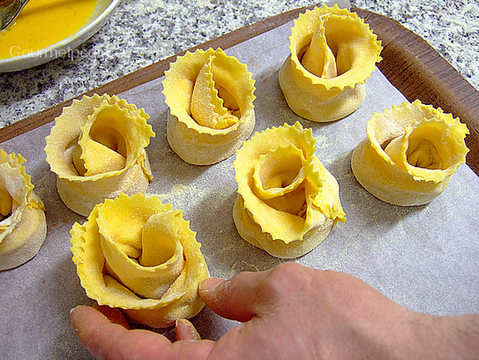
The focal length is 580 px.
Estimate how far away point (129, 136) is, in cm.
30.5
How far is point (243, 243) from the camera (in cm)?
32.1
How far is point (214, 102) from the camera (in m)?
0.309
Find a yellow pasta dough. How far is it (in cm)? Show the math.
Position in the image: (139, 260)
Endpoints: (90, 214), (198, 311)
Span in the image = sqrt((198 - 90)^2 + (311 - 214)^2) = 145 px
Physical span: about 7.0 cm
Distance = focal length * physical span / span in the image = 580 * 7.0 / 145 = 28.0 cm
